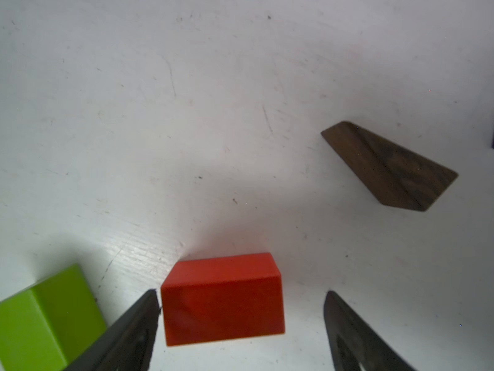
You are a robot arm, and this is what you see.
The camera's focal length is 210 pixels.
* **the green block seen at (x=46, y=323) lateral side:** left
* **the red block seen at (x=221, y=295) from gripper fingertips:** 0.8 centimeters
